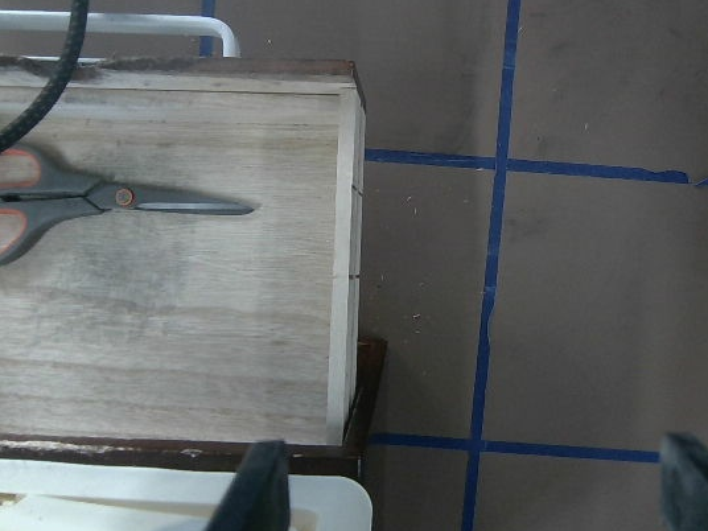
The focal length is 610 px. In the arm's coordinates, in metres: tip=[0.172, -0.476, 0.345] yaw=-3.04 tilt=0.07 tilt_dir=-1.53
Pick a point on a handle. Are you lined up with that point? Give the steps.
Handle: at (23, 221)
Going straight down, the gripper lands at: (441, 287)
Offset right in the image: about -0.265 m
Offset up in the image: about 0.063 m
Image right, in the arm's axes = (cos(yaw), sin(yaw)) = (cos(-3.04), sin(-3.04)) = (-0.995, -0.101)
Image up, in the arm's axes = (-sin(yaw), cos(yaw)) = (0.101, -0.995)
Move = offset right * image right + offset up * image up = -0.265 * (-0.995, -0.101) + 0.063 * (0.101, -0.995) = (0.270, -0.036) m
Goal = tip + move = (0.172, -0.476) + (0.270, -0.036) = (0.442, -0.512) m
Distance to move = sqrt(0.270^2 + (-0.036)^2) = 0.272 m
Lined up (within 0.02 m)? 0.272 >= 0.02, so no
